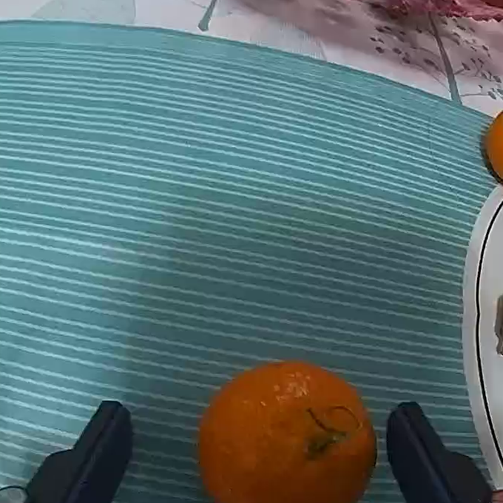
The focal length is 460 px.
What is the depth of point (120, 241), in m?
0.144
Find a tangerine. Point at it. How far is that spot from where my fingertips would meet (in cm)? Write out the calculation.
Where the fingertips would meet: pixel (252, 412), depth ≈ 13.1 cm
Tangerine: pixel (286, 434), depth ≈ 9.6 cm
Forward = object depth - fingertip depth = 9.6 - 13.1 = -3.5 cm
Right of the fingertips ≈ 0.8 cm
Down from the fingertips ≈ -0.4 cm
Straight-line distance = sqrt(forward^2 + right^2 + down^2) = sqrt((-3.5)^2 + 0.8^2 + (-0.4)^2) = 3.6 cm
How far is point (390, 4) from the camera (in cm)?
16.9
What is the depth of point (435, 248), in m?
0.163
